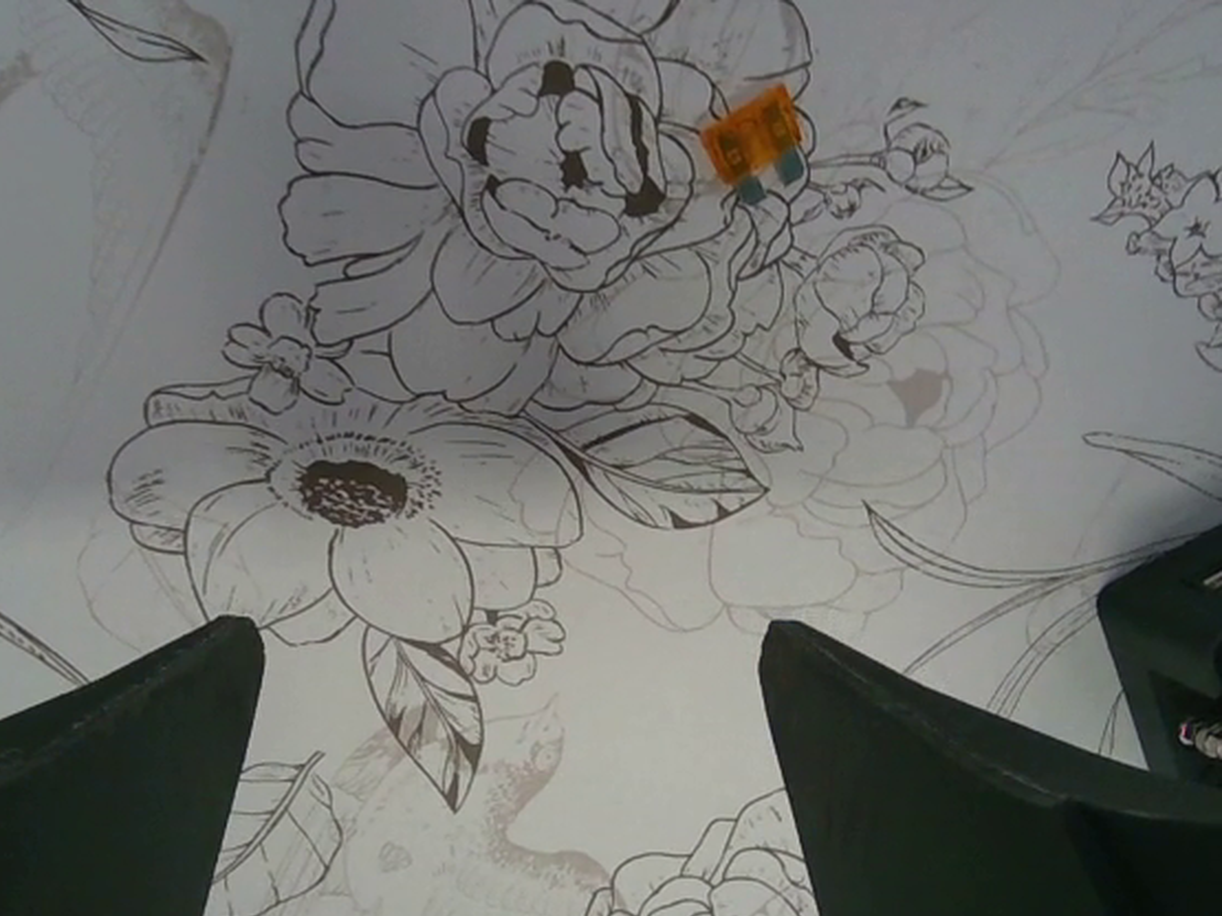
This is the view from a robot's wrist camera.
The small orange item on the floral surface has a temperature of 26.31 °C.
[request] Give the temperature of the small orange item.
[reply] 26.31 °C
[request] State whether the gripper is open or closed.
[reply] The gripper is open.
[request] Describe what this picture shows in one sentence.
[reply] Two dark gripper fingers reach over a pale surface covered in line drawings of flowers and leaves, with a small translucent orange blade fuse lying near the top.
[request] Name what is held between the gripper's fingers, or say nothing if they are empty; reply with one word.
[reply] Nothing
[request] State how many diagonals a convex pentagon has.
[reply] A convex pentagon has five diagonals.
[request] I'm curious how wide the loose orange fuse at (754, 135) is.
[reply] 0.019 m.
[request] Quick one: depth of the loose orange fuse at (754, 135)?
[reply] 0.174 m.
